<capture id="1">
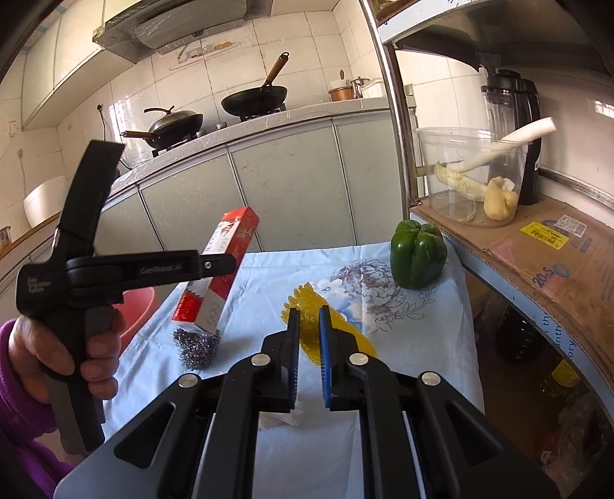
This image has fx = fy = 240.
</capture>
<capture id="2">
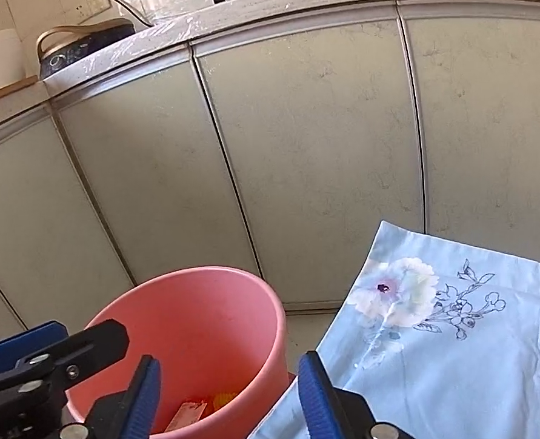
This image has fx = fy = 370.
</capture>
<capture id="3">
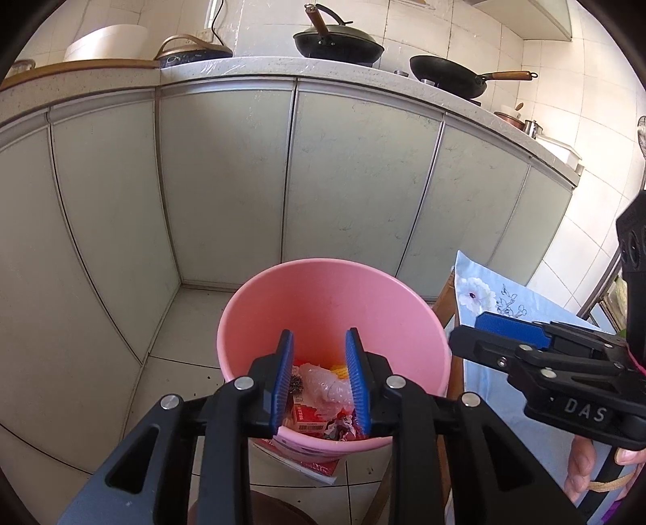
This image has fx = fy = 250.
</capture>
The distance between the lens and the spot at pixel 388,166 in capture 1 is 0.890 m.
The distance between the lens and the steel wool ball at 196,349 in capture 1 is 0.255 m.
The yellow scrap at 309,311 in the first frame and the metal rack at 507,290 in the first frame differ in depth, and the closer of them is the yellow scrap.
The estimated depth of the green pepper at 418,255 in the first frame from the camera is 0.265 m.
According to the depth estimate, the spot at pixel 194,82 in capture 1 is 0.995 m from the camera.
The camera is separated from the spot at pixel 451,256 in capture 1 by 0.321 m.
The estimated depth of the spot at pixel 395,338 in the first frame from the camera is 0.248 m.
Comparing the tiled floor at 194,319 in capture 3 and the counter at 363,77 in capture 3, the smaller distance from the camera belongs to the counter.
